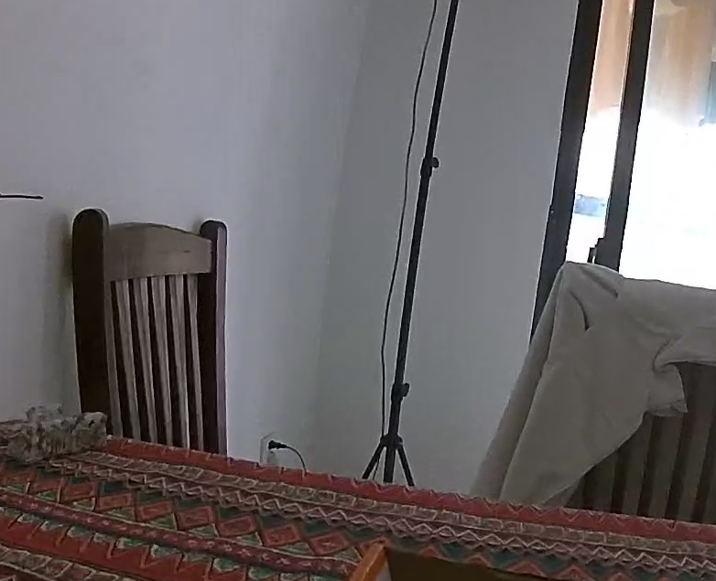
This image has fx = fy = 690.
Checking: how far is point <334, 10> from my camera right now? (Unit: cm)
161.1 cm
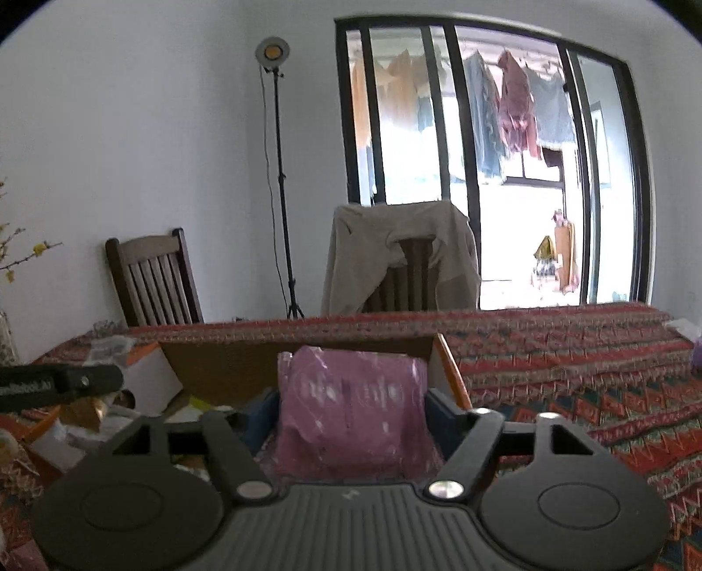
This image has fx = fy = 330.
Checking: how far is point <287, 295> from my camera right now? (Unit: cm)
187.4 cm
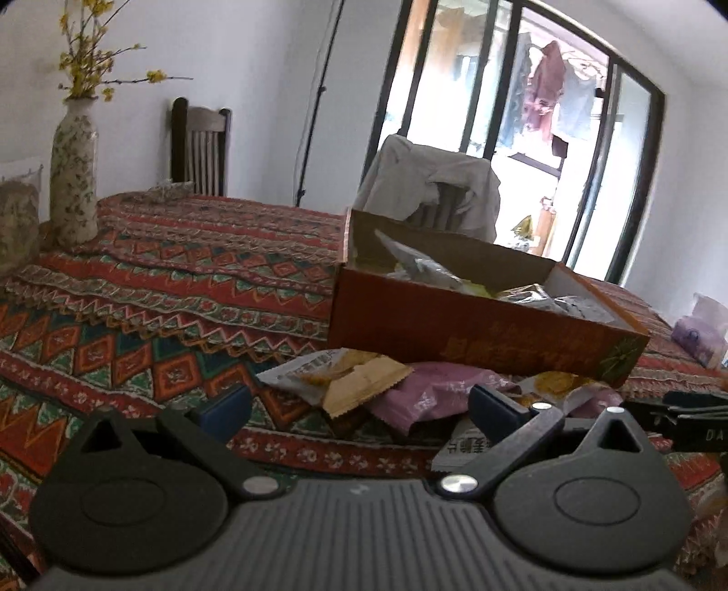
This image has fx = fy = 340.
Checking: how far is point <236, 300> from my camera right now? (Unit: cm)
29.5 cm
